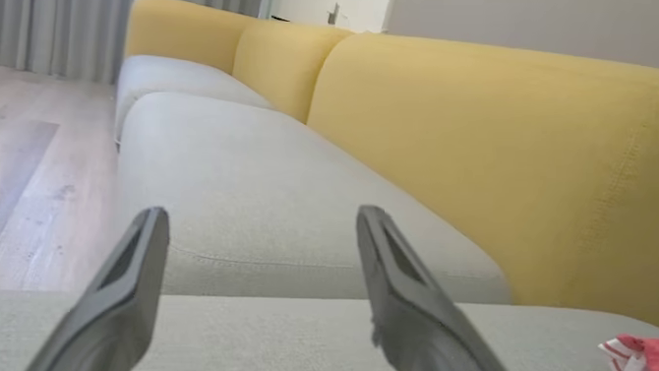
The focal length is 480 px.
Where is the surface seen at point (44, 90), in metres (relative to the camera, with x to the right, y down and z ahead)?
(-1.662, -0.563, 2.599)

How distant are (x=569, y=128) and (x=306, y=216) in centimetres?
42.7

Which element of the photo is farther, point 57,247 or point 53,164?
point 53,164

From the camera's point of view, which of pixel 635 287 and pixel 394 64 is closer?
pixel 635 287

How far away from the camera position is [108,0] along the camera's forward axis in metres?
3.128

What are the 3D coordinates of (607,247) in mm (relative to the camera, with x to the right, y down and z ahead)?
(396, 89, 748)

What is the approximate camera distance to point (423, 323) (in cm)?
7.7

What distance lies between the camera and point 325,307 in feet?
1.504

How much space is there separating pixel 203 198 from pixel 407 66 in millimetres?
728

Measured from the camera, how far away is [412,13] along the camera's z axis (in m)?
1.786

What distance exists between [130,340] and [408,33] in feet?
6.035

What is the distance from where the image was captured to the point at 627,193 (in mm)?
726

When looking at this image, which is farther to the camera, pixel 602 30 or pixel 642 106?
pixel 602 30

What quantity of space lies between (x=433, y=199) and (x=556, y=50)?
20.10 inches

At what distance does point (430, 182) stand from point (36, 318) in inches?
33.22

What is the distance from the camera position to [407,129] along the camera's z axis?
45.18 inches

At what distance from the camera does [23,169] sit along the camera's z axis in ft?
4.753

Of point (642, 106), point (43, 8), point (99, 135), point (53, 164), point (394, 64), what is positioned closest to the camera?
point (642, 106)

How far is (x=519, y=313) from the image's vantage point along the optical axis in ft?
1.836

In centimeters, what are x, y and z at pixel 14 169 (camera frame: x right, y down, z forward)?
(-102.3, -5.2, 143.1)

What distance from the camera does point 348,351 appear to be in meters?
0.369

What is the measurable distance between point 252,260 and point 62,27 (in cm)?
325.7

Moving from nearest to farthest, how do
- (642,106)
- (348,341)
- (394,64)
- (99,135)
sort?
(348,341) < (642,106) < (394,64) < (99,135)
